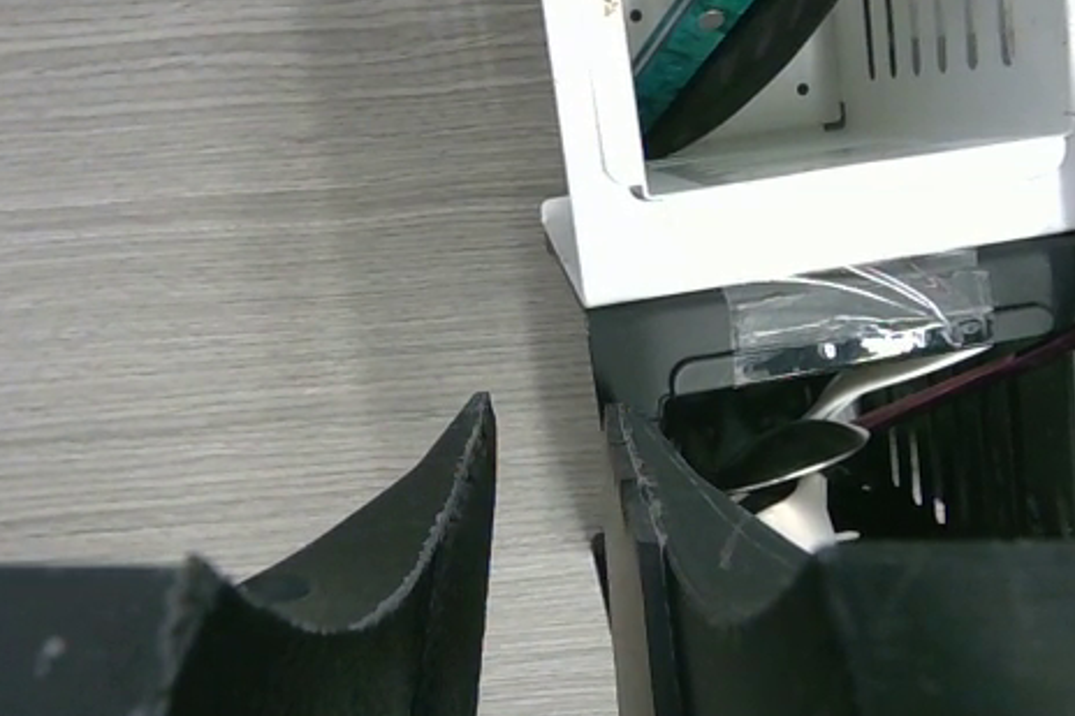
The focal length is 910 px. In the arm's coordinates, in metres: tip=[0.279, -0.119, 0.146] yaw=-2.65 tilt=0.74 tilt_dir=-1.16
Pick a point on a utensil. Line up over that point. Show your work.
Utensil: at (802, 446)
Where the gripper would land: (526, 306)
Offset right in the picture ≈ 0.046 m
Offset up in the picture ≈ -0.010 m
Picture right, in the arm's axes = (cos(yaw), sin(yaw)) = (cos(-2.65), sin(-2.65)) = (-0.882, -0.472)
Picture up, in the arm's axes = (-sin(yaw), cos(yaw)) = (0.472, -0.882)
Move = offset right × picture right + offset up × picture up = 0.046 × (-0.882, -0.472) + (-0.010) × (0.472, -0.882) = (-0.045, -0.013) m
Goal = tip + move = (0.279, -0.119) + (-0.045, -0.013) = (0.234, -0.132) m
Distance to move = √((-0.045)² + (-0.013)²) = 0.047 m
Lined up before moving (within 0.02 m)? 0.047 ≥ 0.02, so no
